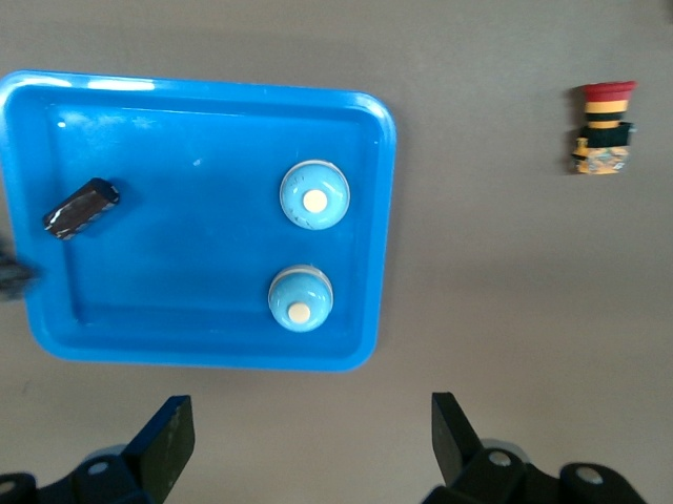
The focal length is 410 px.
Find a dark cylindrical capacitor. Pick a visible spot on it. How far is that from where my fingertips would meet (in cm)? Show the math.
Where the fingertips would meet: at (312, 401), depth ~ 16.4 cm
Dark cylindrical capacitor: at (97, 194), depth ~ 34.6 cm
Ahead = object depth - fingertip depth = 34.6 - 16.4 = 18.2 cm
Right of the fingertips ~ -19.6 cm
Down from the fingertips ~ -11.0 cm
Straight-line distance = sqrt(ahead**2 + right**2 + down**2) = sqrt(18.2**2 + (-19.6)**2 + (-11.0)**2) = 28.9 cm
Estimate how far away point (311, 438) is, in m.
0.465
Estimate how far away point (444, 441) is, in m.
0.131
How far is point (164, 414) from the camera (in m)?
0.132
